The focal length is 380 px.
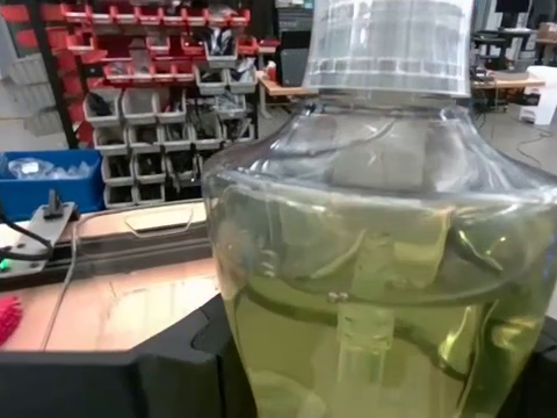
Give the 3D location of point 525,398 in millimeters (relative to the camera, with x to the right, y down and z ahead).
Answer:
(40, 31, 57)

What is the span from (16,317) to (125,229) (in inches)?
7.16

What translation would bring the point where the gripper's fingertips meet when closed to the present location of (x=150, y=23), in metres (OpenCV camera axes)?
(-0.644, -0.927, 1.774)

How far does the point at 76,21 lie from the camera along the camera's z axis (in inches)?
74.10

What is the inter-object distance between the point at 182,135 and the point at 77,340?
1.84m

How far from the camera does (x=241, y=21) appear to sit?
1937mm

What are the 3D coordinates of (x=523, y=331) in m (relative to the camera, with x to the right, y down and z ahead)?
(0.041, 0.020, 0.059)

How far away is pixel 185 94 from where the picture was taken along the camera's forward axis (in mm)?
2065

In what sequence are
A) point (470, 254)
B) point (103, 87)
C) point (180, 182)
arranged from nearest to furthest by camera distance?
point (470, 254), point (103, 87), point (180, 182)

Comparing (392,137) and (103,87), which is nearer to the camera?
(392,137)

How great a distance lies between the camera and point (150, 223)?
0.59 m

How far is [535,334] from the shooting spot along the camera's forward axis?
0.06 metres

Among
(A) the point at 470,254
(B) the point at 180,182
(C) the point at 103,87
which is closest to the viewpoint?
(A) the point at 470,254

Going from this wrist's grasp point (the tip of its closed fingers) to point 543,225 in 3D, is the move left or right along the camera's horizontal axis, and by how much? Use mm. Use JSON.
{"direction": "right", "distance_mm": 19}

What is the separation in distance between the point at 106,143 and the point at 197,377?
2.27 m

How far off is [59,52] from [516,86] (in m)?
2.84

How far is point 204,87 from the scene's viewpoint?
6.637 feet

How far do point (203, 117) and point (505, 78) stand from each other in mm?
2111

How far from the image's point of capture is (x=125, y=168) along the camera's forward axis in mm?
2185

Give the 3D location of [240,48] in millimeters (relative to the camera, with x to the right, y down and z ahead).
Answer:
(-198, -860, 2023)

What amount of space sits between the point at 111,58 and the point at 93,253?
1.80 metres

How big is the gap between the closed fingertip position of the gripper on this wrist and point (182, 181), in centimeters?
221.6

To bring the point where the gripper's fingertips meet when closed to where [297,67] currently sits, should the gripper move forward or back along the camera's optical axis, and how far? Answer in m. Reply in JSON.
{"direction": "forward", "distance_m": 1.966}

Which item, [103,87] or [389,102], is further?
[103,87]

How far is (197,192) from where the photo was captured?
7.631 feet

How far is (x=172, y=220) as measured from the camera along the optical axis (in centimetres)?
59.9

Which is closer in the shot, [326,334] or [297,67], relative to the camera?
[326,334]
